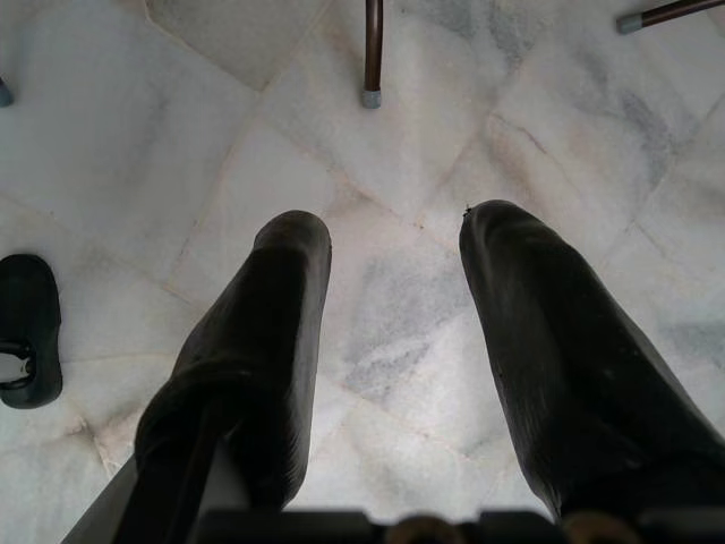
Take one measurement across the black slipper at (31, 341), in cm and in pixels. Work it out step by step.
Physical size ≈ 20.2 cm
Edge pixels: (31, 254), (31, 408)
Apparent size = 408 − 254 = 154 px
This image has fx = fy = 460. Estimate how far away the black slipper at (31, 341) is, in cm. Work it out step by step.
Distance = focal length × physical size ÷ apparent size = 460 × 20.2 ÷ 154 = 60.3 cm
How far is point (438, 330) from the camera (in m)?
0.674
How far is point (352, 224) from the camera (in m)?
0.651
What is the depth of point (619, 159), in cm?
70.8
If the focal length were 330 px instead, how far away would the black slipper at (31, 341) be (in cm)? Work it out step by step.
Distance = focal length × physical size ÷ apparent size = 330 × 20.2 ÷ 154 = 43.3 cm
